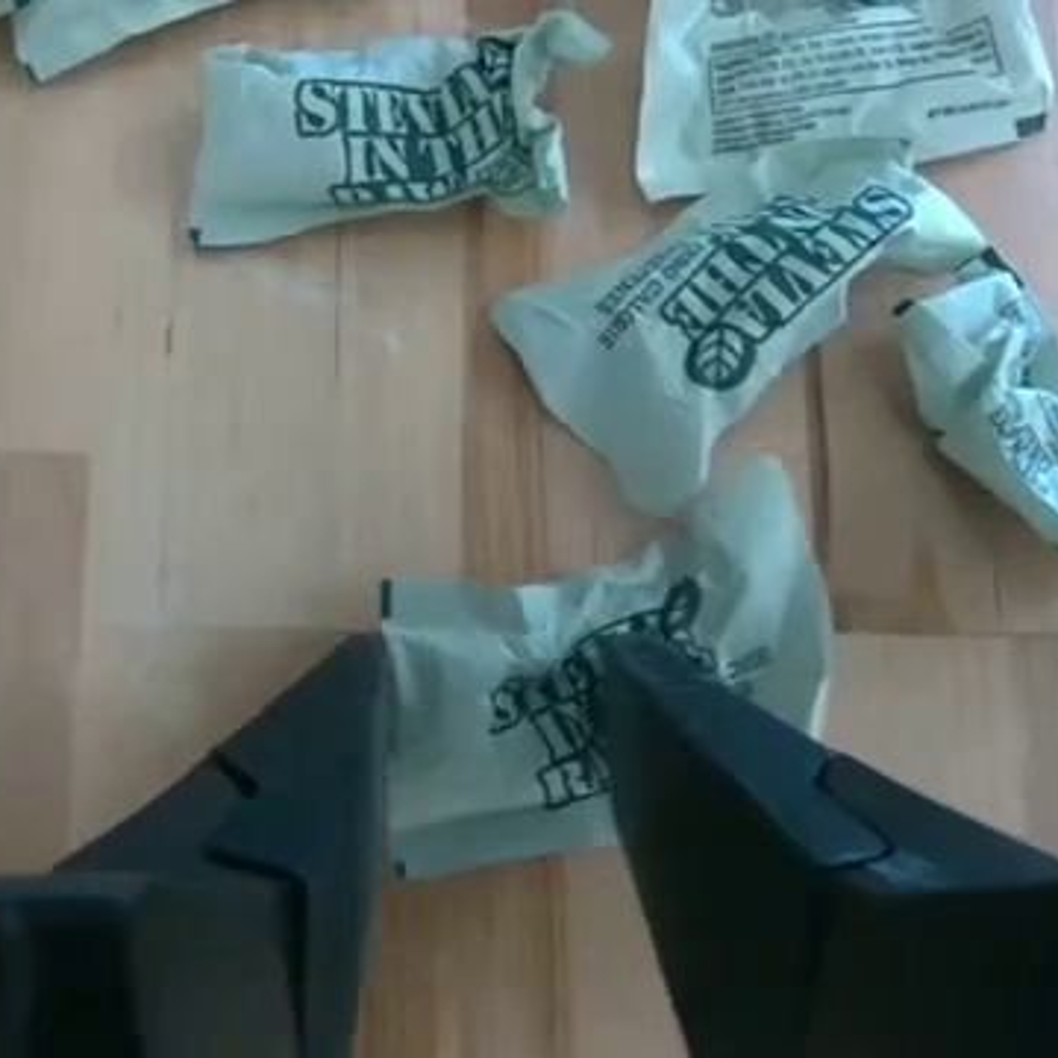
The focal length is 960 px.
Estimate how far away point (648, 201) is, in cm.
11.1
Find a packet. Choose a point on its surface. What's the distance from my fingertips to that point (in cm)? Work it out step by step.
Where the fingertips would meet: at (516, 686), depth ~ 10.9 cm
Packet: at (392, 127), depth ~ 10.3 cm
Forward = object depth - fingertip depth = 10.3 - 10.9 = -0.6 cm
Right of the fingertips ~ -1.4 cm
Down from the fingertips ~ -6.1 cm
Total distance = sqrt(forward**2 + right**2 + down**2) = sqrt((-0.6)**2 + (-1.4)**2 + (-6.1)**2) = 6.3 cm
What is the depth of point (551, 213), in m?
0.108
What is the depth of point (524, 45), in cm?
10.3
